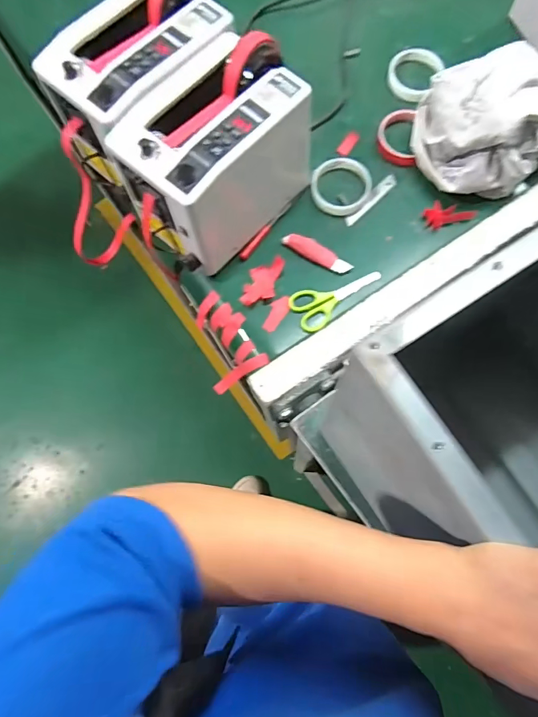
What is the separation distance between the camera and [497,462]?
505 millimetres

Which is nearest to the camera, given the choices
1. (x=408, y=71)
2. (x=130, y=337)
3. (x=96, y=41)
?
(x=96, y=41)

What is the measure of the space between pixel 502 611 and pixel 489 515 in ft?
0.157

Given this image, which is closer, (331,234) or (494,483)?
(494,483)

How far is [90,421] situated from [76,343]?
0.265m

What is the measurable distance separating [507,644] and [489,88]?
64.6 centimetres

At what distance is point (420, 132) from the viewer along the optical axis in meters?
0.641

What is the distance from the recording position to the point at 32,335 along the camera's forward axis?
4.737 feet

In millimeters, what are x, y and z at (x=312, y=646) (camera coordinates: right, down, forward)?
(38, 252, 332)

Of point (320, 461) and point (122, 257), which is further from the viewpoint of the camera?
point (122, 257)

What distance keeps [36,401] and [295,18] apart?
48.64 inches

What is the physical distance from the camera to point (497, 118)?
1.851 feet

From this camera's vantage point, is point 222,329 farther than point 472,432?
Yes

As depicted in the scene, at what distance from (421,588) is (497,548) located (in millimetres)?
45

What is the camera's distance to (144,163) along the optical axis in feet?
1.676

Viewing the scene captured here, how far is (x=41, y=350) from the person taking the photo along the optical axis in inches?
56.95

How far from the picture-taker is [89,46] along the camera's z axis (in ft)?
1.924

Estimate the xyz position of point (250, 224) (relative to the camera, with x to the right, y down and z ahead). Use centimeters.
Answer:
(-2.1, -17.5, 61.4)

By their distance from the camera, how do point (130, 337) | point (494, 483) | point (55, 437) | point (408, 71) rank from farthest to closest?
point (130, 337) → point (55, 437) → point (408, 71) → point (494, 483)

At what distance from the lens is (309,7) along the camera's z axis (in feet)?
2.482

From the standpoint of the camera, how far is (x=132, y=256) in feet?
5.002

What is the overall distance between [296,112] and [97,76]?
0.232 m

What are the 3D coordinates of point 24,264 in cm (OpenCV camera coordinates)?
(-75.6, -26.9, 145.1)
